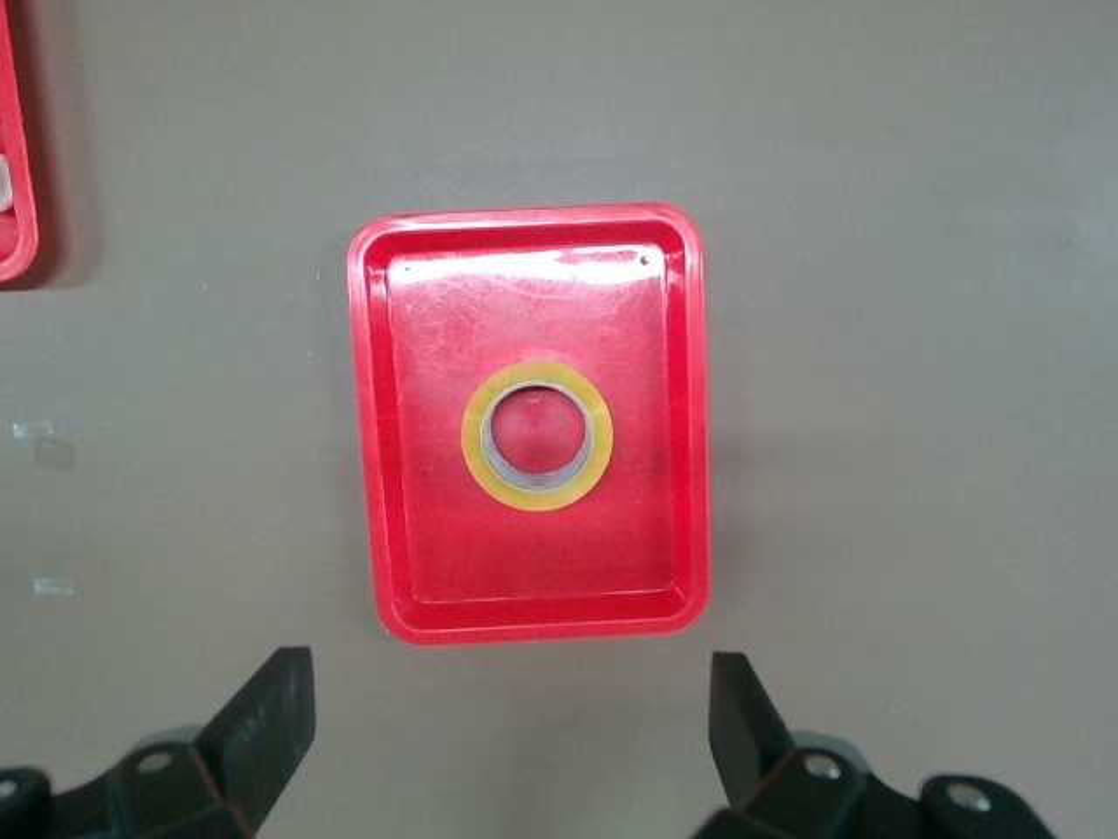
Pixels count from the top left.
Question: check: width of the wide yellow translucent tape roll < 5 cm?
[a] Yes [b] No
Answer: [b]

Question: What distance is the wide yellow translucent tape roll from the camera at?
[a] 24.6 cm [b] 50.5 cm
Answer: [b]

